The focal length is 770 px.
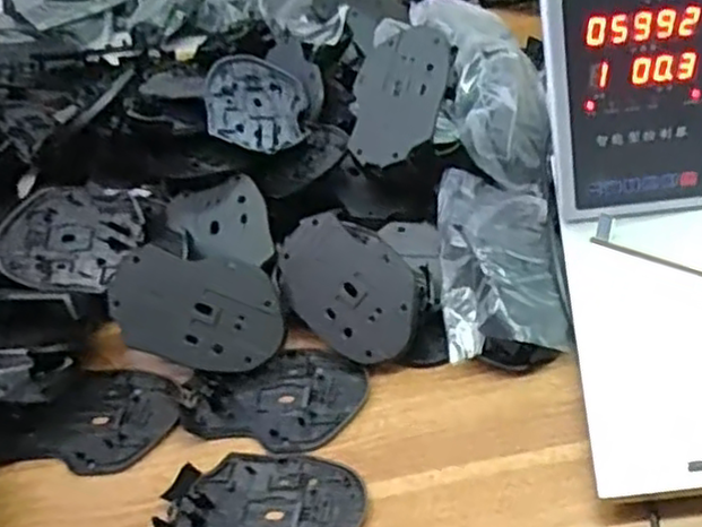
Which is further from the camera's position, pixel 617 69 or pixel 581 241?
pixel 581 241

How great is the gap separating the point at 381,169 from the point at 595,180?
15.0cm

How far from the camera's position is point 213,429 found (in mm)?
513

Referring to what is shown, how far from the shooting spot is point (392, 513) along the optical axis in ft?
1.442

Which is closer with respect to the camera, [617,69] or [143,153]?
[617,69]

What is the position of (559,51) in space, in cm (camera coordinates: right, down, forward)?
(11.9, -12.1, 43.3)

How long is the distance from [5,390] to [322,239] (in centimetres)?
21.0

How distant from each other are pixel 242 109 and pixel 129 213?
4.95 inches

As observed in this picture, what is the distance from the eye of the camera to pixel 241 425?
0.513m

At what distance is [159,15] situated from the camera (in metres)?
0.897

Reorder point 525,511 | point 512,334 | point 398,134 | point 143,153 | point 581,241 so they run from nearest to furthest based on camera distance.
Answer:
point 525,511 → point 512,334 → point 581,241 → point 398,134 → point 143,153

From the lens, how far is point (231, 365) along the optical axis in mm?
528

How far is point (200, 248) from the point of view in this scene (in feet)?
1.843

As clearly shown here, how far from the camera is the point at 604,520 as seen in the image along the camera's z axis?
0.397m

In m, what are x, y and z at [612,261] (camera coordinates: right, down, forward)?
(0.172, -0.002, 0.487)

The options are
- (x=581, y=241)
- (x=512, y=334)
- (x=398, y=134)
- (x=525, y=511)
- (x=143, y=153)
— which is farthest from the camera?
(x=143, y=153)

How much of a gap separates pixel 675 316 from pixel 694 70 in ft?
0.483

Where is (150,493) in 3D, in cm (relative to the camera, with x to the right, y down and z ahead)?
(-11.4, 13.8, 48.9)

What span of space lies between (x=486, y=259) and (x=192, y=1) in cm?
55.4

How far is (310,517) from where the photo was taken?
1.471 feet

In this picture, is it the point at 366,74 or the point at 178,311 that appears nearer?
the point at 178,311

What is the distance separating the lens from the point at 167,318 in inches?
21.11

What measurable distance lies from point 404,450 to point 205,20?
0.585 meters
